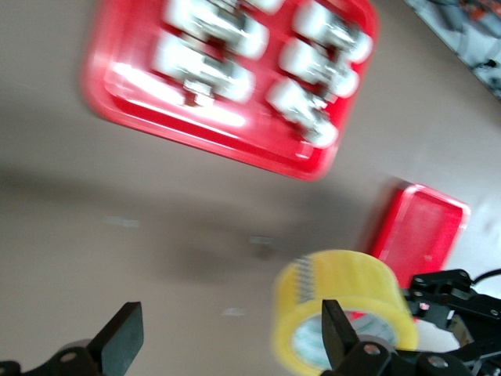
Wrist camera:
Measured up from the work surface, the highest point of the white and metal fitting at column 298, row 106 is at 4.4 cm.
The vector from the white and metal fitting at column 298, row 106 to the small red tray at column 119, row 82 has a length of 21.4 cm.
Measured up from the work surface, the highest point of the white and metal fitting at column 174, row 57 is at 5.2 cm.
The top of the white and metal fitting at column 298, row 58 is 4.7 cm above the work surface.
